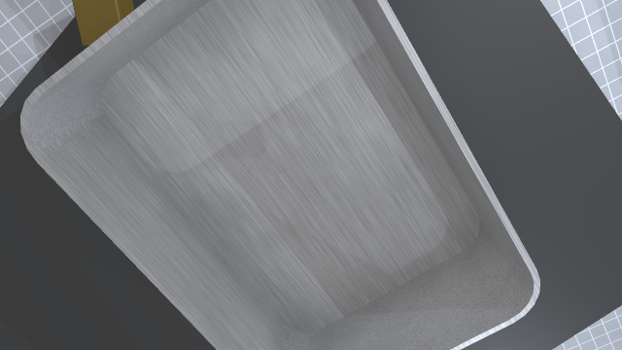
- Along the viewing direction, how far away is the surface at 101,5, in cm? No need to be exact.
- Approximately 21 cm.
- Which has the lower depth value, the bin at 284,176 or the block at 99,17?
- The block.
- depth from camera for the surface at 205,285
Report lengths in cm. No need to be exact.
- It's roughly 24 cm from the lens.
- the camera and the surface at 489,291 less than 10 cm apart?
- No.
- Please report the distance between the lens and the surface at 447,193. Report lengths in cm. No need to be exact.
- Roughly 27 cm from the viewpoint.
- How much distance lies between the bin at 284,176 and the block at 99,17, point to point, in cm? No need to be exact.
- 13 cm or so.
